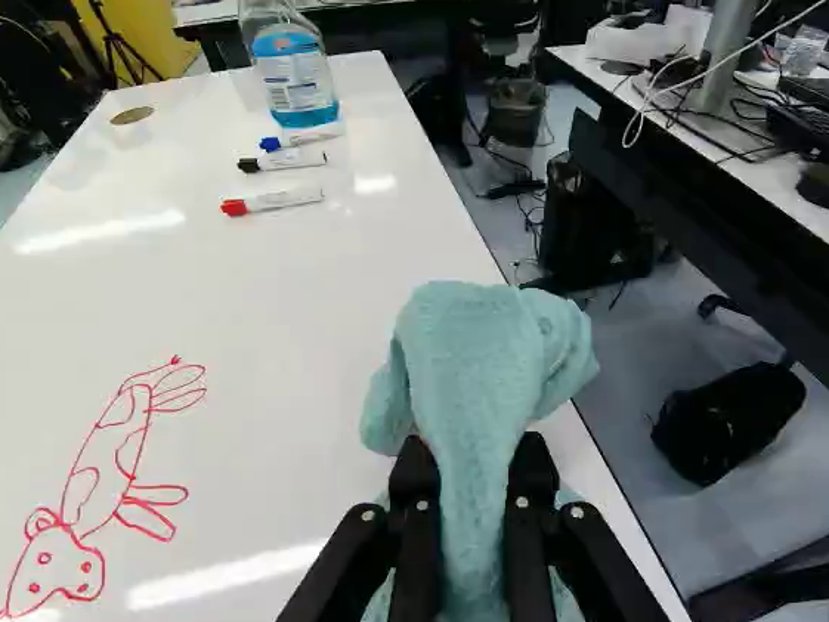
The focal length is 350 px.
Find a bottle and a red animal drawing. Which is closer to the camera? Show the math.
Bottle: pixel (282, 42), depth ≈ 49.8 cm
Red animal drawing: pixel (105, 492), depth ≈ 24.1 cm
Depths: 24.1 < 49.8
Answer: red animal drawing
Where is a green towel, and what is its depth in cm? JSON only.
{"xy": [486, 359], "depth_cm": 14.3}
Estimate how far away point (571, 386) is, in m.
0.169
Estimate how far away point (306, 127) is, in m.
0.584
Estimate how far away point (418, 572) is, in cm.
10.4
